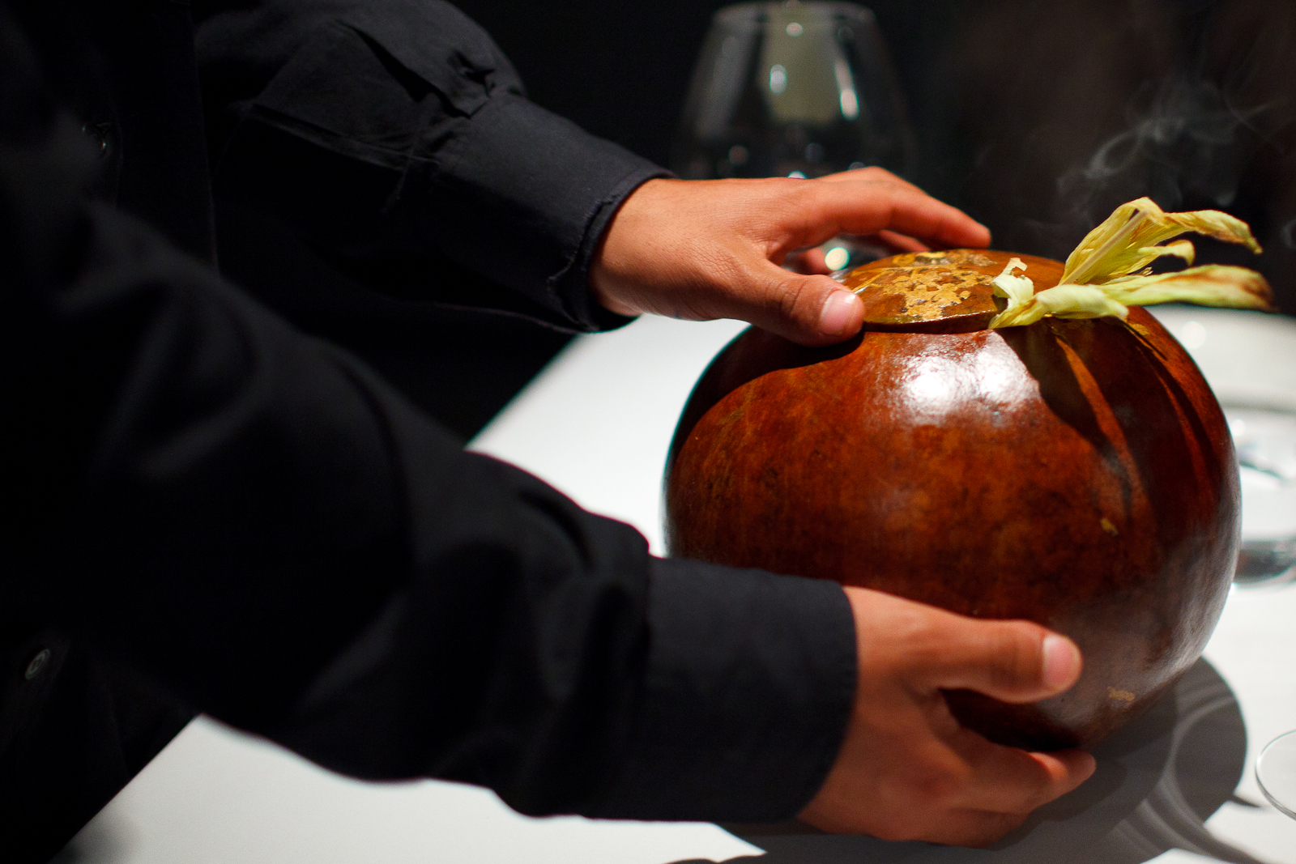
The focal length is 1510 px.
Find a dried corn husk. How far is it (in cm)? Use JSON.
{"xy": [1131, 255], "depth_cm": 67.9}
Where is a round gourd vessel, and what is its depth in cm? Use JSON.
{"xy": [980, 479], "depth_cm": 62.1}
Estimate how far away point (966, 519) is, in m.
0.619
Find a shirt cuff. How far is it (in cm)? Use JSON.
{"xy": [736, 697], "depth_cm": 56.4}
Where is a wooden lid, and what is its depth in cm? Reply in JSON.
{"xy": [940, 287], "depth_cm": 68.6}
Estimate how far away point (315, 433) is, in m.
0.507
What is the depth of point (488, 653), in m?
0.533
